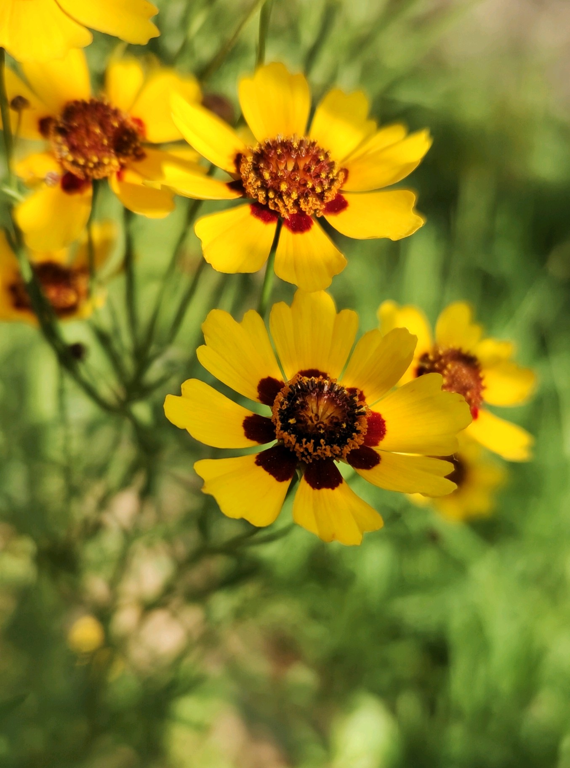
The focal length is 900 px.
How far should the jaws open to grab the yellow flower at <316, 417>?
A. 17 mm B. 9 mm C. 32 mm
C
Looking at this picture, how long is the drooping petal at <216, 418>? A rough figure will do.
12 mm
open gripper how much for the dark red flower center at <290, 175>? A rough figure will do.
12 mm
